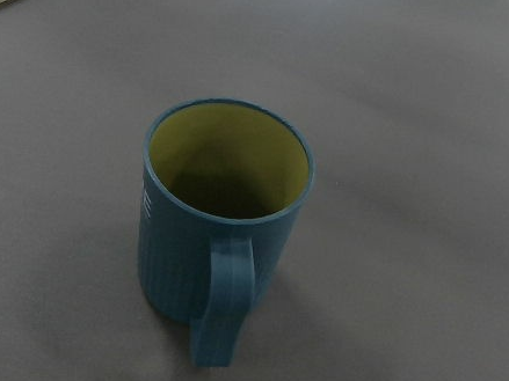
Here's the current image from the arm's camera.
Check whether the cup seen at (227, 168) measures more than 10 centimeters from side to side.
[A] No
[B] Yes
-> A
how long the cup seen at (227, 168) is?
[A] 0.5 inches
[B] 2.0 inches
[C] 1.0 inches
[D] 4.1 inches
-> D
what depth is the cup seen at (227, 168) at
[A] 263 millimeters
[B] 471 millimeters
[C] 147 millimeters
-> A
